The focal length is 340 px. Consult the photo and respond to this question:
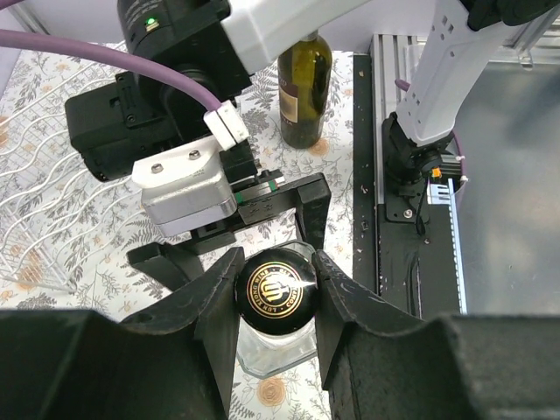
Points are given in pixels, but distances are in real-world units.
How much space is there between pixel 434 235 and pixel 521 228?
14.6cm

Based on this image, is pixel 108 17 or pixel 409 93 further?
pixel 108 17

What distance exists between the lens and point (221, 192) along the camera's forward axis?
0.17 m

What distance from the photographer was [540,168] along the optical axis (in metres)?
0.59

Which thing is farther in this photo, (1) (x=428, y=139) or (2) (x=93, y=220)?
(2) (x=93, y=220)

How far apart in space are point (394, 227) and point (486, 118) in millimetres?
292

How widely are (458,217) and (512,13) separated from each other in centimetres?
37.8

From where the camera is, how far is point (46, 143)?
63.9 cm

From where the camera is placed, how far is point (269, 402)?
18.82 inches

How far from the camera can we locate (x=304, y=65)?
0.45 m

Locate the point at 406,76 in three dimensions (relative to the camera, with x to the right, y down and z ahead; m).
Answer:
(0.248, -0.270, 0.670)

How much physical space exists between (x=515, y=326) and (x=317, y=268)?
0.307 feet

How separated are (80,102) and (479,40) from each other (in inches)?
12.95

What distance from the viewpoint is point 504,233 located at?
555 mm

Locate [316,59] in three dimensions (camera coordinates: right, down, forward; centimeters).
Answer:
(4.6, -20.0, 44.4)

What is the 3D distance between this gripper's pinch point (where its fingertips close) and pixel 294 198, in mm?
91

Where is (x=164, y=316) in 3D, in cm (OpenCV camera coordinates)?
(-2.6, 2.3, 7.5)

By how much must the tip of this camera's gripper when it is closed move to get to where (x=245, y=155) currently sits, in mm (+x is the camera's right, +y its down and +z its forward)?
(-16, -48, 21)

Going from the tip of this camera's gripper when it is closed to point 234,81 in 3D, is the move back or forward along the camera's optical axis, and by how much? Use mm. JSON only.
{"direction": "forward", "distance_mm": 65}

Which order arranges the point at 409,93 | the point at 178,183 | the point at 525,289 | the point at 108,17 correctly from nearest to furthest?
the point at 178,183 < the point at 409,93 < the point at 525,289 < the point at 108,17

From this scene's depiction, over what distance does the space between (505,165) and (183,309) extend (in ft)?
2.21

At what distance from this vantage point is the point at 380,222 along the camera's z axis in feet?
1.86

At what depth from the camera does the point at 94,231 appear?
57.5cm

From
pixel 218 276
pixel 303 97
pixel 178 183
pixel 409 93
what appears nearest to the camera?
pixel 218 276

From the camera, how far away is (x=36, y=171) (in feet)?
2.03

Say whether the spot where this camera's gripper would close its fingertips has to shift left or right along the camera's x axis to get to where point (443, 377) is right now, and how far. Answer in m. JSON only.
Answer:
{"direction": "right", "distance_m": 0.020}

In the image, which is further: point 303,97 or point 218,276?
point 303,97
